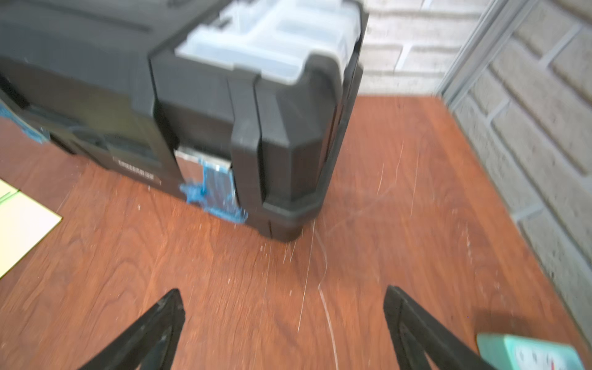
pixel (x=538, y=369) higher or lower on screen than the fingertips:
lower
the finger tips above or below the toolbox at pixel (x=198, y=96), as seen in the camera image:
below
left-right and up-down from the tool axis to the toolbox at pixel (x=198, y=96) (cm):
left by 5.6, then up by 7.4
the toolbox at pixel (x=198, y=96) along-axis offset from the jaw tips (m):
0.075
